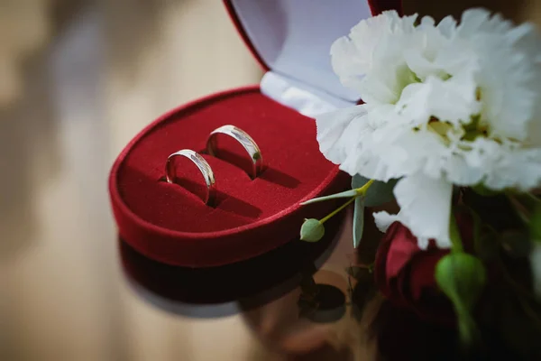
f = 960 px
**Question:** Please report the distance between the lens and the green stem at (344, 205).
**Answer:** Its depth is about 11.5 inches.

**Question:** Please report the distance between the lens and the red rose.
**Answer:** Its depth is about 10.7 inches.

**Question:** Please report the distance between the lens and the flower petal at (426, 207).
**Answer:** Its depth is about 10.2 inches.

**Question:** Please report the distance between the lens and the wedding ring at (242, 142).
**Answer:** Its depth is about 13.4 inches.

**Question:** Please report the distance between the lens and pixel (114, 238).
**Answer:** Its depth is about 13.2 inches.

